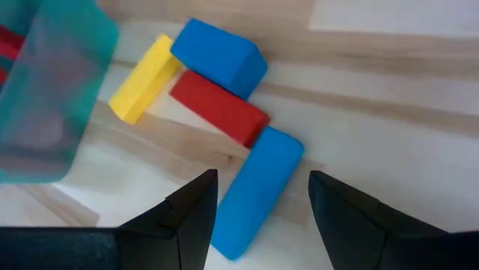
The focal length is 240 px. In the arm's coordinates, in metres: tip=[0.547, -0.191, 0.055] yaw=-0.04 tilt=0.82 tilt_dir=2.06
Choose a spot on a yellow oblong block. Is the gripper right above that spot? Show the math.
Yellow oblong block: at (143, 78)
Spot straight below the gripper: (284, 186)
Error right in the image ≈ -0.106 m
Error up in the image ≈ 0.091 m
Image right, in the arm's axes = (cos(yaw), sin(yaw)) = (cos(-0.04), sin(-0.04)) = (0.999, -0.040)
Image up, in the arm's axes = (-sin(yaw), cos(yaw)) = (0.040, 0.999)
Move = error right × image right + error up × image up = -0.106 × (0.999, -0.040) + 0.091 × (0.040, 0.999) = (-0.102, 0.095) m
New position = tip + move = (0.547, -0.191) + (-0.102, 0.095) = (0.445, -0.096) m
Distance to move = √((-0.102)² + 0.095²) = 0.139 m
Lined up (within 0.02 m)? 0.139 ≥ 0.02, so no
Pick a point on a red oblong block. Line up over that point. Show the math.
Red oblong block: at (218, 108)
Spot straight below the gripper: (284, 186)
Error right in the image ≈ -0.037 m
Error up in the image ≈ 0.052 m
Image right, in the arm's axes = (cos(yaw), sin(yaw)) = (cos(-0.04), sin(-0.04)) = (0.999, -0.040)
Image up, in the arm's axes = (-sin(yaw), cos(yaw)) = (0.040, 0.999)
Move = error right × image right + error up × image up = -0.037 × (0.999, -0.040) + 0.052 × (0.040, 0.999) = (-0.035, 0.053) m
New position = tip + move = (0.547, -0.191) + (-0.035, 0.053) = (0.512, -0.138) m
Distance to move = √((-0.035)² + 0.053²) = 0.064 m
Lined up before the move (within 0.02 m)? 0.064 ≥ 0.02, so no
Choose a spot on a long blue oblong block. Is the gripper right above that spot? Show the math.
Long blue oblong block: at (257, 189)
Spot straight below the gripper: (284, 186)
Error right in the image ≈ -0.013 m
Error up in the image ≈ -0.002 m
Image right, in the arm's axes = (cos(yaw), sin(yaw)) = (cos(-0.04), sin(-0.04)) = (0.999, -0.040)
Image up, in the arm's axes = (-sin(yaw), cos(yaw)) = (0.040, 0.999)
Move = error right × image right + error up × image up = -0.013 × (0.999, -0.040) + (-0.002) × (0.040, 0.999) = (-0.013, -0.001) m
New position = tip + move = (0.547, -0.191) + (-0.013, -0.001) = (0.534, -0.192) m
Distance to move = √((-0.013)² + (-0.001)²) = 0.013 m
Lined up (within 0.02 m)? 0.013 < 0.02, so yes
